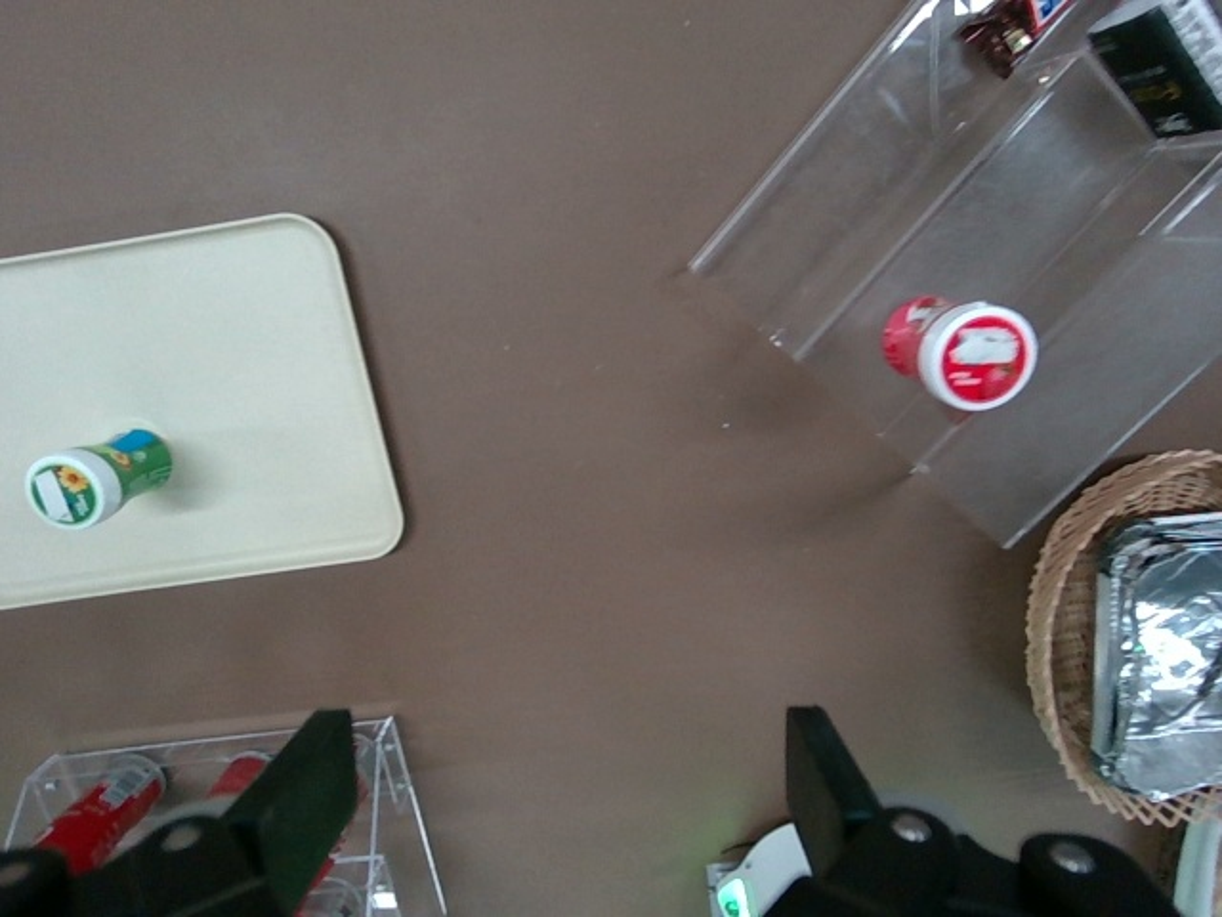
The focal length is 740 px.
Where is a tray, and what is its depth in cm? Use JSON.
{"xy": [212, 325], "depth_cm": 54.4}
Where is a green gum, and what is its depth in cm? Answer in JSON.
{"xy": [96, 478], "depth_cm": 49.7}
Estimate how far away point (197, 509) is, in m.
0.585
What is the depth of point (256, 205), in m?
0.520
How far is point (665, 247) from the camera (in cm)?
52.6
